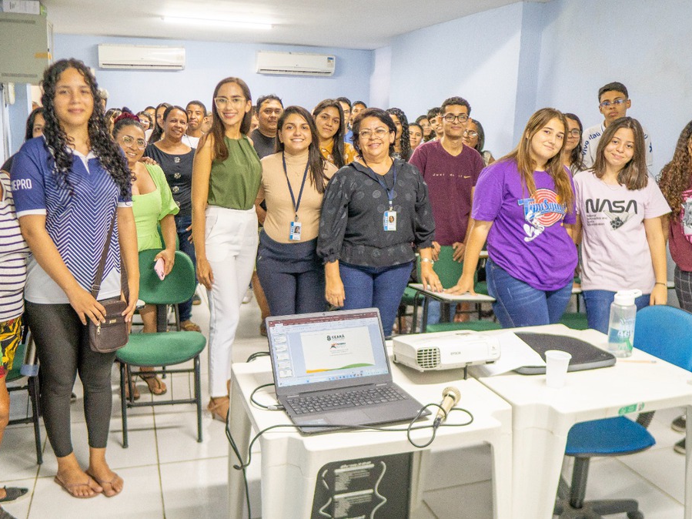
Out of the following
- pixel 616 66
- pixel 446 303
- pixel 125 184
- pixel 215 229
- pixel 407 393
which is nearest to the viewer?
pixel 407 393

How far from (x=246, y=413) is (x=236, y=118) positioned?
1.49 metres

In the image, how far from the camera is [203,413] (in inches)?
124

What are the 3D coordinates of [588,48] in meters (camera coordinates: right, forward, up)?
(2.07, 5.32, 1.80)

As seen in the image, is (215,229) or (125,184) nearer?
(125,184)

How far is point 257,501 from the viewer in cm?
239

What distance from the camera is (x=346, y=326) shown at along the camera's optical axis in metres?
1.81

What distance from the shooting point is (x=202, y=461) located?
2690 millimetres

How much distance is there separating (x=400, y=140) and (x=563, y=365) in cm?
326

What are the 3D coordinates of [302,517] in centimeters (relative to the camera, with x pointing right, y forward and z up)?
(-10, 147, -61)

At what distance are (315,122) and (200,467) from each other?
1.72 meters

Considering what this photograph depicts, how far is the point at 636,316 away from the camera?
242 centimetres

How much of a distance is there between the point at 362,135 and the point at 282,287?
30.5 inches

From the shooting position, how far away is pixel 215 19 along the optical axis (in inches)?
308

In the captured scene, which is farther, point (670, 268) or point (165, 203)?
point (670, 268)

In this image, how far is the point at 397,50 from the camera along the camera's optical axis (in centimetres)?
877

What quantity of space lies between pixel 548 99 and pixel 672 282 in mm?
2831

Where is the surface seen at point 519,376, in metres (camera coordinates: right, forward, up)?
(0.53, 1.92, -0.36)

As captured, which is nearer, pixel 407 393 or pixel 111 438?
pixel 407 393

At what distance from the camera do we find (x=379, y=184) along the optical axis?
2.68 m

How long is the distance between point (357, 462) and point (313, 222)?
125cm

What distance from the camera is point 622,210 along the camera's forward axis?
287 cm

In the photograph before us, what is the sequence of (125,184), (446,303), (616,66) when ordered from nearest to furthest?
(125,184) → (446,303) → (616,66)
